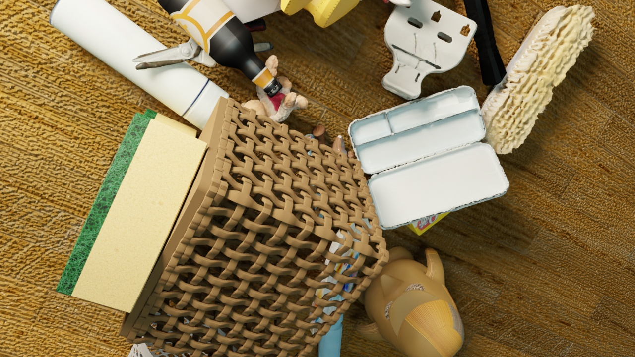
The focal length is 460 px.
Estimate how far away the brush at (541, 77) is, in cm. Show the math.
Opposite edges: (591, 6), (496, 151)
Physical size parallel to the image plane: about 28.9 cm
Apparent size = sqrt((591 - 496)^2 + (151 - 6)^2) = 173 px
Depth = focal length * physical size / apparent size = 460 * 28.9 / 173 = 76.8 cm
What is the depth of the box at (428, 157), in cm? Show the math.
Opposite edges: (369, 192), (494, 150)
Physical size parallel to the image plane: about 20.4 cm
Apparent size = sqrt((494 - 369)^2 + (192 - 150)^2) = 132 px
Depth = focal length * physical size / apparent size = 460 * 20.4 / 132 = 71.1 cm
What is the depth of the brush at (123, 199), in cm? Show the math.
Opposite edges: (174, 120), (93, 302)
Physical size parallel to the image plane: about 24.4 cm
Apparent size = sqrt((174 - 93)^2 + (302 - 120)^2) = 199 px
Depth = focal length * physical size / apparent size = 460 * 24.4 / 199 = 56.4 cm
